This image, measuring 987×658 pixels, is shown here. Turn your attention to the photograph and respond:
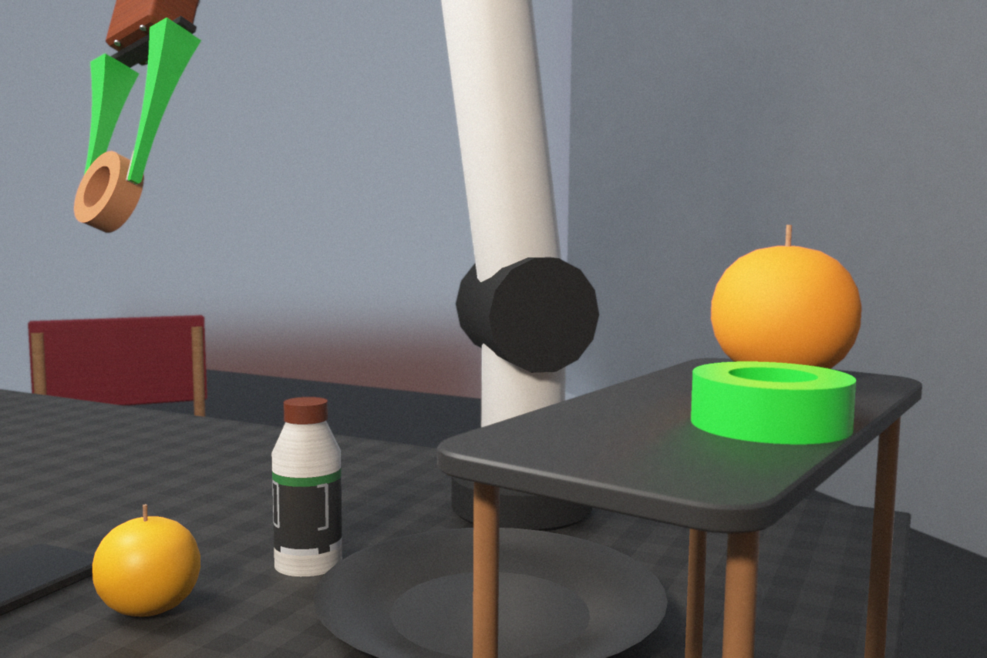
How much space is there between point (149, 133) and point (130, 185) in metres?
0.040

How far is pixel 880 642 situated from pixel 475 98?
46.4cm

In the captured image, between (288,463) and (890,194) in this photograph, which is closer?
(288,463)

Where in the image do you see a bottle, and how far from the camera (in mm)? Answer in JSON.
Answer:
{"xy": [307, 491], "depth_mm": 623}

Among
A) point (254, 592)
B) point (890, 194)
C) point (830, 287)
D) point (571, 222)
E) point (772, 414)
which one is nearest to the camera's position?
point (772, 414)

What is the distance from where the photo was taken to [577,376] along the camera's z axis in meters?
5.624

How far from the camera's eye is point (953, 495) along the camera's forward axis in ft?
10.326

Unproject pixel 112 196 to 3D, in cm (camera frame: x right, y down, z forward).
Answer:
(-26.1, -9.1, 62.5)

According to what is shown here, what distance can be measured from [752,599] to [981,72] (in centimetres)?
324.4

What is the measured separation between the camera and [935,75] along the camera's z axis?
10.305 ft

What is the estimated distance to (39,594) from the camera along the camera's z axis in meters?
0.589

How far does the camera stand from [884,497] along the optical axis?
0.428 metres

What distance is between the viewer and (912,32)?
322.2 cm

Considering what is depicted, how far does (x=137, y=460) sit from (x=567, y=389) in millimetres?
4912

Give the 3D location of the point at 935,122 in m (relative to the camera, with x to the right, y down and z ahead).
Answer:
(1.529, -0.716, 3.149)

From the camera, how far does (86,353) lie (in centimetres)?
231.8

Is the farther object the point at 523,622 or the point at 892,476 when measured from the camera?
the point at 523,622

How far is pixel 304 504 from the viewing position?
62.4 centimetres
